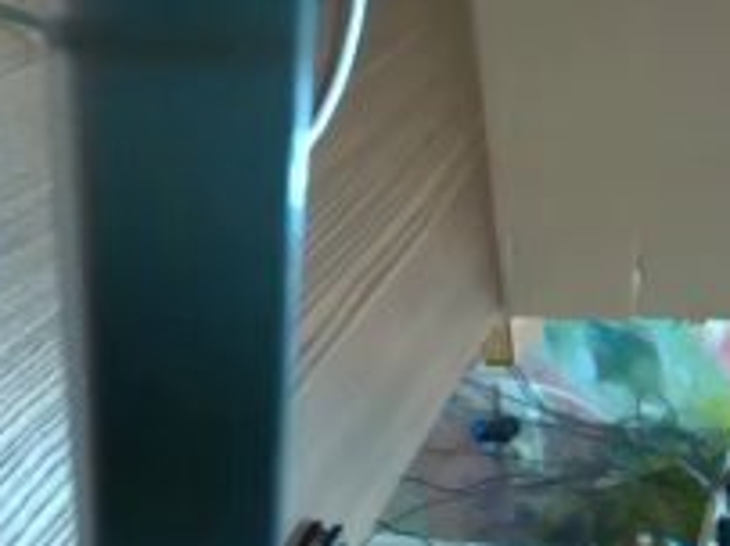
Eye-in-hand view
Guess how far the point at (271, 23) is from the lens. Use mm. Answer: 50
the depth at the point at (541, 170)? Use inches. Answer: 37.7
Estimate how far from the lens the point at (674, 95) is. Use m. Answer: 0.892
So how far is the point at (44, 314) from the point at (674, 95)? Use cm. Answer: 58.2
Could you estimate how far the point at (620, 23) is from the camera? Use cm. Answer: 88.1
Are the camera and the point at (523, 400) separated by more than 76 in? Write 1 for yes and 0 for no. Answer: 1
